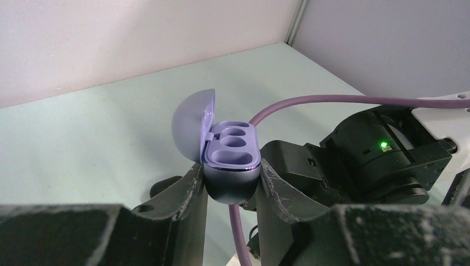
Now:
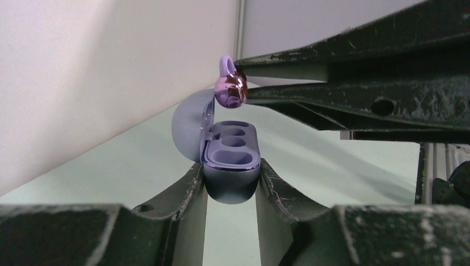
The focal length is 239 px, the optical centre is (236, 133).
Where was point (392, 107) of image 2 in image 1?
moved
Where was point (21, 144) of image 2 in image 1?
[84, 52]
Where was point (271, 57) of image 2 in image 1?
moved
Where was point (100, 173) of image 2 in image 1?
[144, 99]
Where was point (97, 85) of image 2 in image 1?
[159, 14]
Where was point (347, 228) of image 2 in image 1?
on the gripper
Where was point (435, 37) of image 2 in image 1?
moved
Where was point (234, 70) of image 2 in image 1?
moved
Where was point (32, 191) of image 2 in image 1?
[85, 98]
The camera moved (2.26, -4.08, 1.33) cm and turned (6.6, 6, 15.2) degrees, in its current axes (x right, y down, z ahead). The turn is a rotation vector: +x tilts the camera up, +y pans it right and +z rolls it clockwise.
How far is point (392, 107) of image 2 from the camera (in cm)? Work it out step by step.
Same point in image 1: it moved, so can't triangulate
Depth by eye: about 11.2 cm
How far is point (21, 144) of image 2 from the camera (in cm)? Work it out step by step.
Same point in image 1: (84, 52)
Lens distortion: small
Corrected for the turn = (84, 52) rotated by (-6.6, -6, -15.2) degrees = (37, 124)
Disparity in y = 124 - 144 = -20 px
Pixels from centre = 124 - 133 = -9 px
Depth = (focal length * move down - pixels from centre * move ahead) / disparity = (239 * (-4.08) - (-9) * 1.33) / (-20) = (-975.12 - (-11.97)) / (-20) = -963.15 / (-20) = 48.2 cm
